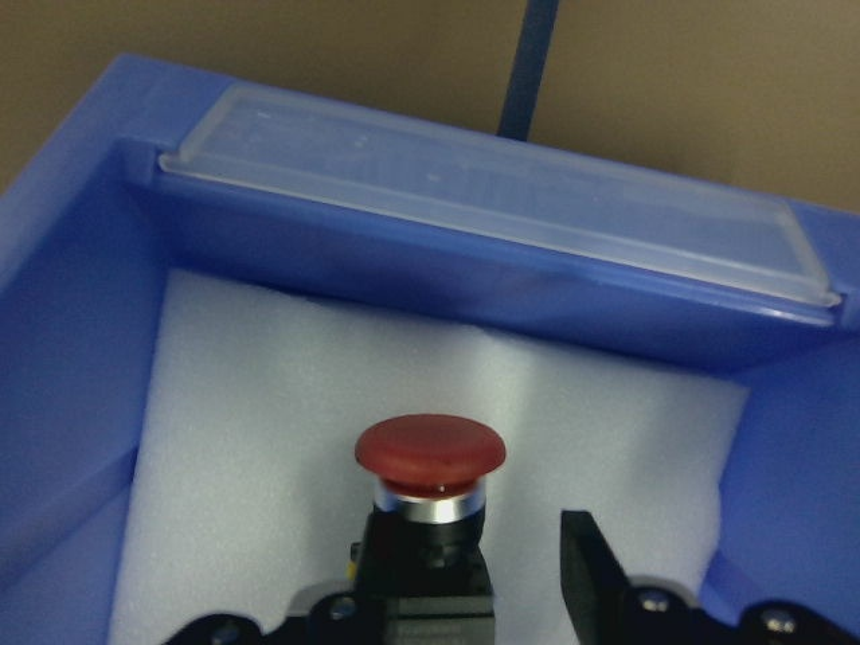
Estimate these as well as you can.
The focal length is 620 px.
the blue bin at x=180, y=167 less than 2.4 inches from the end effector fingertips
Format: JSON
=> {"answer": false}
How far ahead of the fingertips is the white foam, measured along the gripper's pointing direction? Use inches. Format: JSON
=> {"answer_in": 0.9}
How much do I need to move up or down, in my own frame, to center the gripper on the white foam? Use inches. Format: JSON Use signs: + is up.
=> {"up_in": 0.2}
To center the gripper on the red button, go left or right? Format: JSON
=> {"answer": "left"}
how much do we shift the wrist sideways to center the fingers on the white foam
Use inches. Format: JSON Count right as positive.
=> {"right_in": -2.6}
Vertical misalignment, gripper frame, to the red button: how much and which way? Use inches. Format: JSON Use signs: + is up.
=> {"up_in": 1.1}
